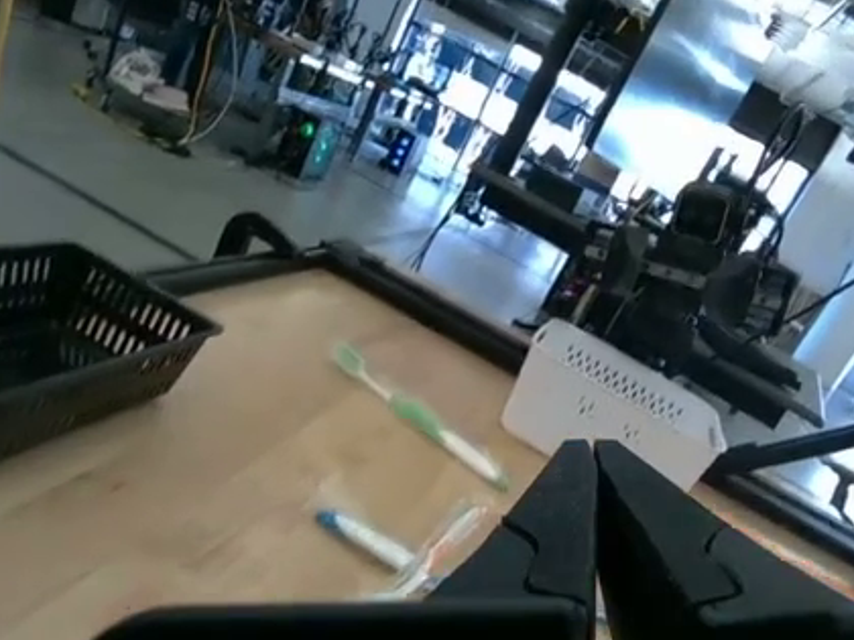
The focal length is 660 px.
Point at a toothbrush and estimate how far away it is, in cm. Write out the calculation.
Pixel: (405, 405)
Opposite edges: (392, 396), (507, 481)
Span in pixels = √((507 − 392)² + (481 − 396)²) = 143 px
Physical span ≈ 11.7 cm
Distance = focal length × physical span ÷ span in pixels = 660 × 11.7 ÷ 143 = 54.0 cm
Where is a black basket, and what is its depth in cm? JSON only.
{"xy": [25, 340], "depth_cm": 37.4}
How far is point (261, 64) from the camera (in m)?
4.342
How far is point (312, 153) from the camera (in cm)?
470.6
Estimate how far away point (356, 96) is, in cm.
479.2
